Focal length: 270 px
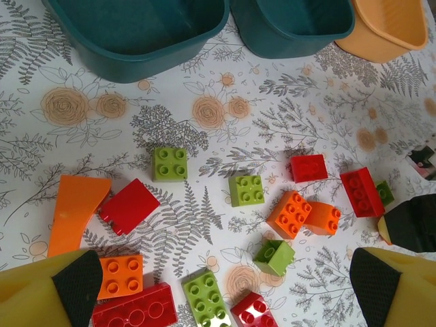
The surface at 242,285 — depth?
approximately 28.0 centimeters
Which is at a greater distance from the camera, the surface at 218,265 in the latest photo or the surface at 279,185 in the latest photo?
the surface at 279,185 in the latest photo
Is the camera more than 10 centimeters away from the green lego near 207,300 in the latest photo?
yes
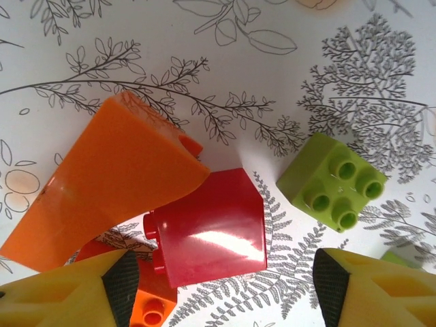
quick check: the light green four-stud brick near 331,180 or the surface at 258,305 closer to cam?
the light green four-stud brick near 331,180
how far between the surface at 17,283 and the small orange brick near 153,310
approximately 5.9 centimeters
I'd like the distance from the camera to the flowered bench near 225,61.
approximately 10.5 centimeters
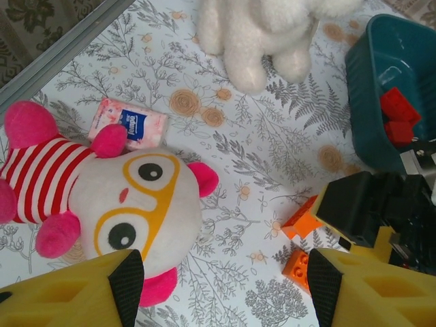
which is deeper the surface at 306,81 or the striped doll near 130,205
the surface at 306,81
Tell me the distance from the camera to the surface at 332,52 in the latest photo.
approximately 44.1 centimeters
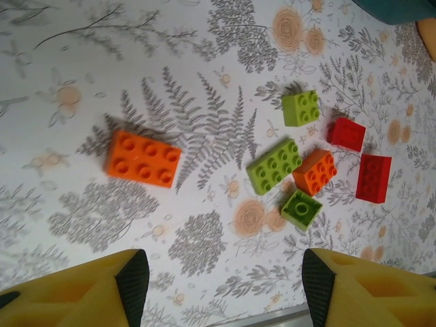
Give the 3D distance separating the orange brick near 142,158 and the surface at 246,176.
approximately 11.3 centimeters
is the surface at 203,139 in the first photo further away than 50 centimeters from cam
no
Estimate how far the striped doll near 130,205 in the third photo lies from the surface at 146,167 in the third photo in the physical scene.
approximately 3.8 centimeters
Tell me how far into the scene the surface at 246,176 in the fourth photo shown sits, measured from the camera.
approximately 26.4 centimeters
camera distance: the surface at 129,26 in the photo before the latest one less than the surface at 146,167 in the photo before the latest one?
no
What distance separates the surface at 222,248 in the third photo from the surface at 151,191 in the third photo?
approximately 12.6 centimeters
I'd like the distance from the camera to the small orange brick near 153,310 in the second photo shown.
approximately 11.2 centimeters
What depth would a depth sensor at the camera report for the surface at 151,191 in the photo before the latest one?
approximately 22.0 centimeters
